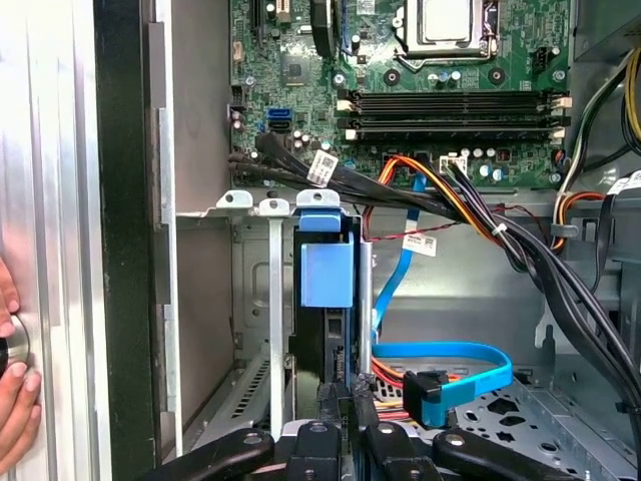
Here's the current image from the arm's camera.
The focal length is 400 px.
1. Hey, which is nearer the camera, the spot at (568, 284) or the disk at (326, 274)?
the disk at (326, 274)
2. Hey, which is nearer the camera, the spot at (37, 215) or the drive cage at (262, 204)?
the drive cage at (262, 204)
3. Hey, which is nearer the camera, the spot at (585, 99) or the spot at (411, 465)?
the spot at (411, 465)
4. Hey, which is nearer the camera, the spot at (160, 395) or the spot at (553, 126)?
the spot at (160, 395)
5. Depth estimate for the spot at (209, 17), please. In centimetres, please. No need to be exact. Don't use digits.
twenty-six centimetres
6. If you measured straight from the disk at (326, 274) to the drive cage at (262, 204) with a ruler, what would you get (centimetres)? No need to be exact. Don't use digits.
four centimetres
